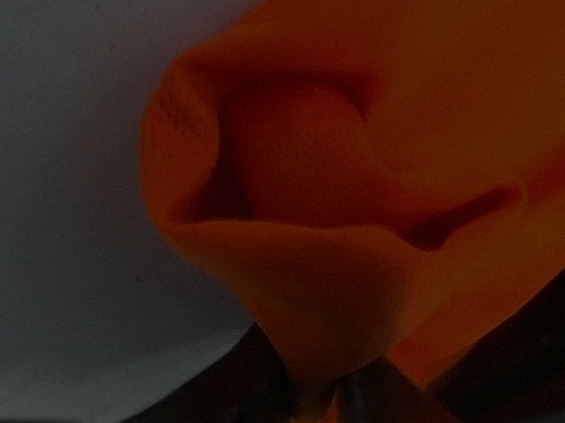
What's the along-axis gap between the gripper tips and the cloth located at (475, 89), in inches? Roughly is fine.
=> Roughly 1 inch.
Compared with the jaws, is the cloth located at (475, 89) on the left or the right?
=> I'm going with right.
